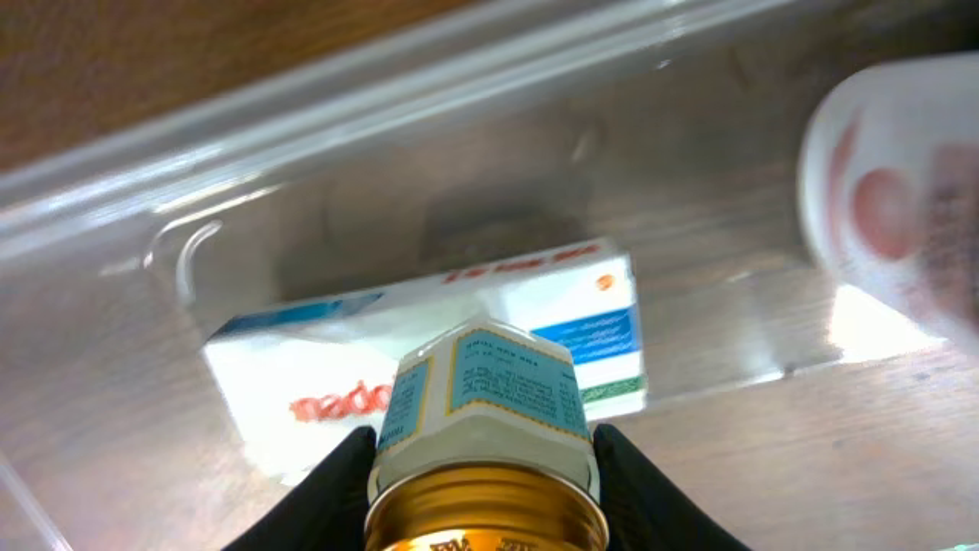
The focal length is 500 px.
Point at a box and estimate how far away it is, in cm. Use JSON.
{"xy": [303, 357], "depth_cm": 13.9}
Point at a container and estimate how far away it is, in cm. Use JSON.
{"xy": [484, 475], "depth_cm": 6.7}
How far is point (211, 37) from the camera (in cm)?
14.6
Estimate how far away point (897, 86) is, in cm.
10.7
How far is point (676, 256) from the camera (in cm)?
15.8
